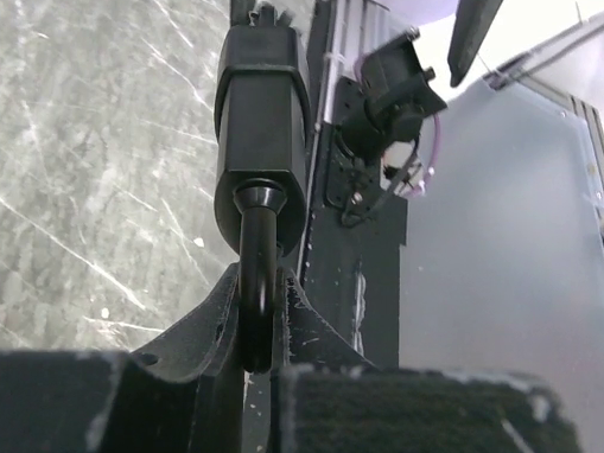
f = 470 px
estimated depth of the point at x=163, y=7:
21in
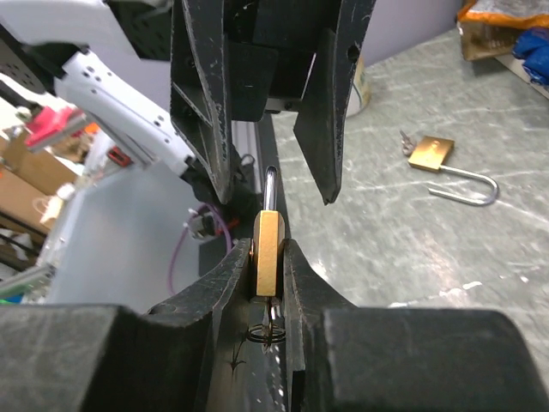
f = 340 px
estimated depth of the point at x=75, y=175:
94in
